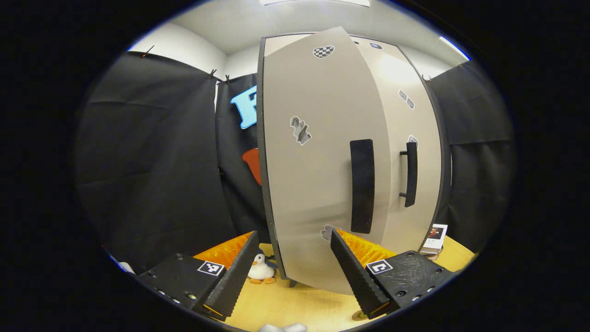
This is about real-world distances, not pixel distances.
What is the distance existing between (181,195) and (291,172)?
716 mm

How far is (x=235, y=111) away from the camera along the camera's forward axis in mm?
942

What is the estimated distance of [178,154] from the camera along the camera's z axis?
2.023ft

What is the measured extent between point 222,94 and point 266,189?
1033mm

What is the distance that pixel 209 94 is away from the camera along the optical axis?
801 millimetres

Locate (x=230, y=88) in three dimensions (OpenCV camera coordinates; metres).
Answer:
(-0.528, -0.711, 0.922)

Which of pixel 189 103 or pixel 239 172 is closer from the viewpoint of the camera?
pixel 189 103

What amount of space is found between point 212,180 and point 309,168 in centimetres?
81.4

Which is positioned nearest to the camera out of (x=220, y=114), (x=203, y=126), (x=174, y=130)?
(x=174, y=130)

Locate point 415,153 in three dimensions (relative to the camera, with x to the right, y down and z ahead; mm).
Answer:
(188, -28, 182)

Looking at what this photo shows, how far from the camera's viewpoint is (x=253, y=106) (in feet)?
3.051

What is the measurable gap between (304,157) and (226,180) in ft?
2.847

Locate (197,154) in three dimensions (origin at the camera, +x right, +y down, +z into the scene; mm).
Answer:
(-606, -96, 749)

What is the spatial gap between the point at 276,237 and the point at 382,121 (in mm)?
385

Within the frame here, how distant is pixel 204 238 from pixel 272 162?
824 mm

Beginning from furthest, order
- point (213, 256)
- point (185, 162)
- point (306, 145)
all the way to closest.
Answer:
point (185, 162)
point (306, 145)
point (213, 256)

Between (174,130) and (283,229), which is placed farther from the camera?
(174,130)

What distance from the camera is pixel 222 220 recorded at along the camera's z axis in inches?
34.29

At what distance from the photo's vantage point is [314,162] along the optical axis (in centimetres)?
27.4

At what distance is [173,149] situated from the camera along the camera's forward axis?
0.581 metres

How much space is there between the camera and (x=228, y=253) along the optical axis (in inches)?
3.58

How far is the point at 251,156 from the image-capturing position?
972 millimetres

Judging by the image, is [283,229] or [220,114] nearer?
[283,229]
